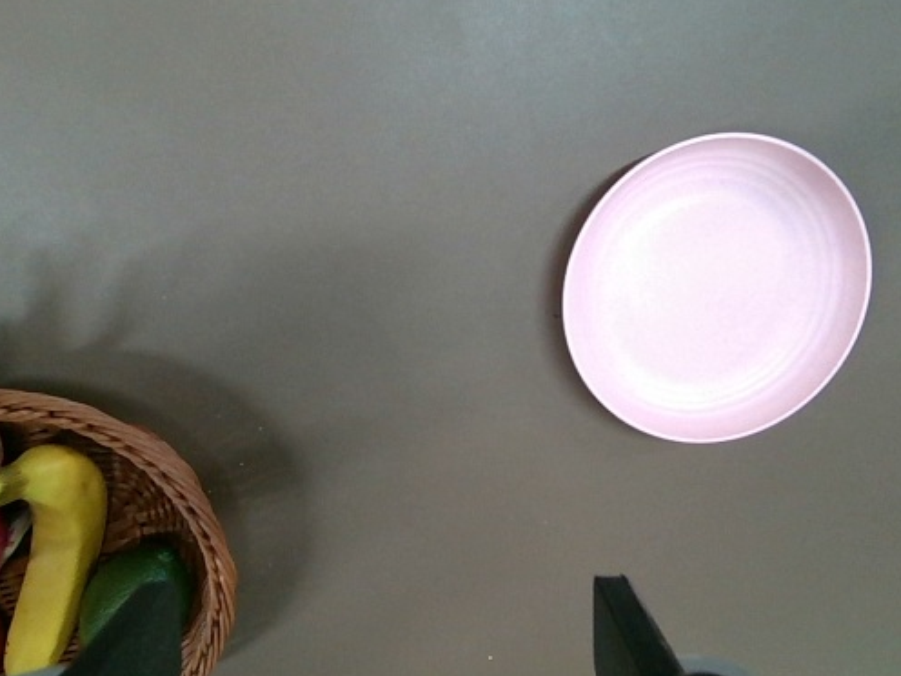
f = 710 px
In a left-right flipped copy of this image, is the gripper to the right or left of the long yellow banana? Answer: left
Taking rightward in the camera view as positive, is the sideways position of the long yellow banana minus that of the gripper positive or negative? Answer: negative
